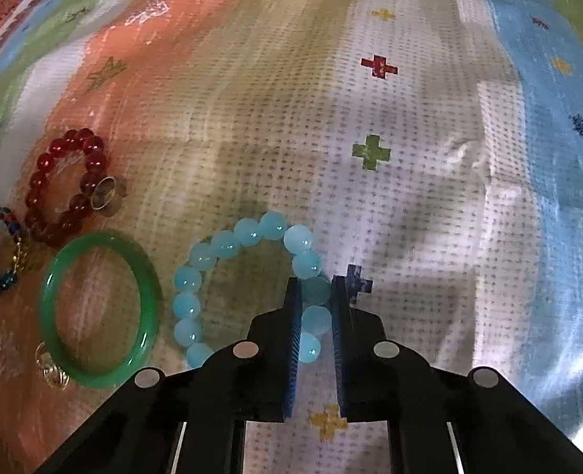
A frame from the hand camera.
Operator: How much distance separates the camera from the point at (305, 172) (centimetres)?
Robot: About 13.6 centimetres.
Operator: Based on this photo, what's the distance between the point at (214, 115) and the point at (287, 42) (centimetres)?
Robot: Around 6.6 centimetres.
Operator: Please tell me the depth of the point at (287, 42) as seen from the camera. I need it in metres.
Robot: Maybe 0.165 metres.
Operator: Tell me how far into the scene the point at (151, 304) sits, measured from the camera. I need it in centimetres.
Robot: I'd estimate 12.6 centimetres.
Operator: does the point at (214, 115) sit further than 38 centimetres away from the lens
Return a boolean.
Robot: False
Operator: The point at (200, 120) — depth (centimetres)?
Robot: About 15.2 centimetres.
